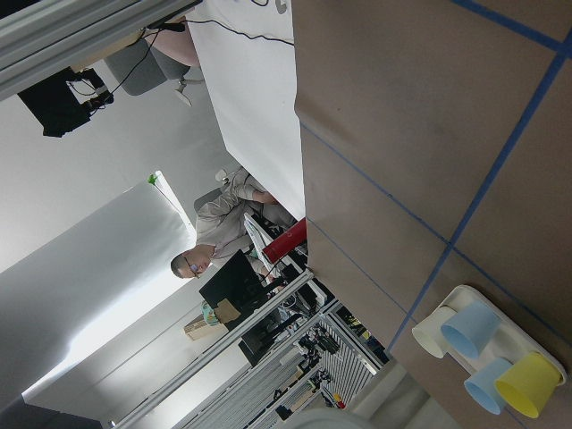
Along the viewing direction, how far away is the spot at pixel (x=397, y=184)? Answer in metres. Leave out the unit.
Answer:
0.74
How far off is the spot at pixel (x=189, y=374) from whoever took this picture? Answer in metres. Leave out the unit.
Answer:
1.41
What's the depth to the spot at pixel (x=217, y=303)? Answer in metres. Leave out the unit.
Answer:
2.28
Please tell me the depth of the spot at pixel (x=238, y=278) as seen from the camera. Answer in metres. Leave out the unit.
Answer:
2.35
How far into the scene is the spot at pixel (x=213, y=240), counting from the camera? Answer in metres. Leave out the unit.
Answer:
2.70
